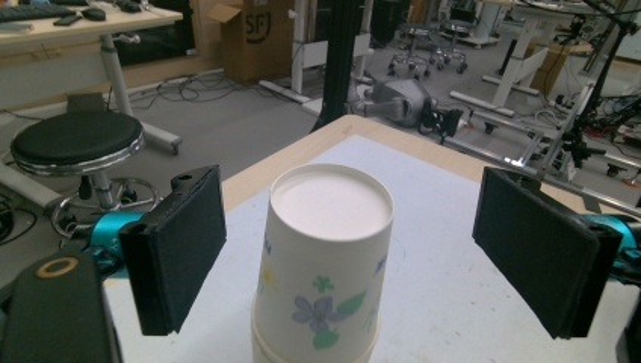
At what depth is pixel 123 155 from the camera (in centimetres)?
91.2

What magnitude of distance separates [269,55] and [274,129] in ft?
2.765

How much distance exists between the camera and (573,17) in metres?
1.191

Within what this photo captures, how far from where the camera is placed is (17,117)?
1817 millimetres

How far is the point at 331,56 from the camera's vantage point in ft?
4.314

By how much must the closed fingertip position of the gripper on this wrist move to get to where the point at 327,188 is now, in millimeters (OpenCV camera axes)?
(-6, -4, 47)

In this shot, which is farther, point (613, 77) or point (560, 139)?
point (613, 77)

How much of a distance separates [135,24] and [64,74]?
0.529 metres

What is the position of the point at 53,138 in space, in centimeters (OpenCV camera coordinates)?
(-73.5, -11.7, 89.5)

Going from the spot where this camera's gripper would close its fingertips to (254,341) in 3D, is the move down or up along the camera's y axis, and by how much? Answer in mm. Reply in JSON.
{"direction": "down", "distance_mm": 81}

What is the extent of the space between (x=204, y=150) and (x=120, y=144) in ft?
2.641

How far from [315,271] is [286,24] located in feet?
8.607

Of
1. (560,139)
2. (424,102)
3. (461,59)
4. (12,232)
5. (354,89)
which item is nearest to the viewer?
(12,232)

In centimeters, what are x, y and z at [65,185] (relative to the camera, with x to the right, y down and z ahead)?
(-109.0, 1.8, 139.0)

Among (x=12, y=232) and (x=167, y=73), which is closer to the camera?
(x=12, y=232)

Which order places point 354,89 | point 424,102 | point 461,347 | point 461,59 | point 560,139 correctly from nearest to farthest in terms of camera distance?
point 461,347, point 560,139, point 424,102, point 354,89, point 461,59

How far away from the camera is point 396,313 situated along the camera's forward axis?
309mm

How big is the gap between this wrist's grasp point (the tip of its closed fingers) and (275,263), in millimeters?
51

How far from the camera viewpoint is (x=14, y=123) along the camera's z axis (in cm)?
177.3

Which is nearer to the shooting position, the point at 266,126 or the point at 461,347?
the point at 461,347

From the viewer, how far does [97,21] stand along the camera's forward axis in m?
1.128

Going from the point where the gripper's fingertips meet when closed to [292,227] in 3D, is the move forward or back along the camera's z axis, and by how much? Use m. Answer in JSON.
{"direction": "forward", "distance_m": 0.019}

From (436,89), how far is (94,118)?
2496 millimetres

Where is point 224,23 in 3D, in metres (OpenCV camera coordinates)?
(-0.691, -1.132, 2.345)

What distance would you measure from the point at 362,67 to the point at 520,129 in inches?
51.81

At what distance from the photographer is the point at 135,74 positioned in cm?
227.2

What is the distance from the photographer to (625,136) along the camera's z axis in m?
2.226
